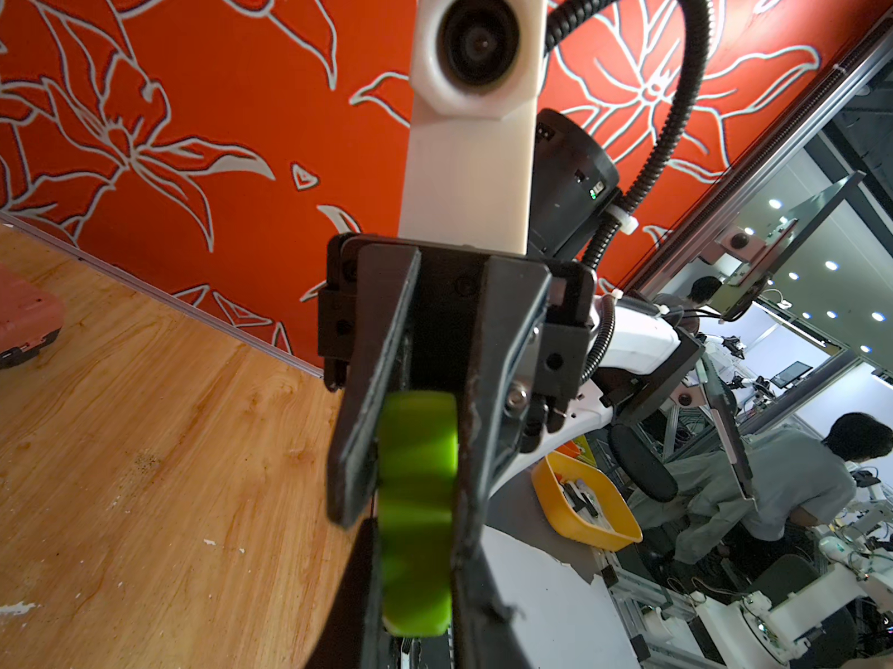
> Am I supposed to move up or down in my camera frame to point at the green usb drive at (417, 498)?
up
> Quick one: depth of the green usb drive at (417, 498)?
roughly 8.4 cm
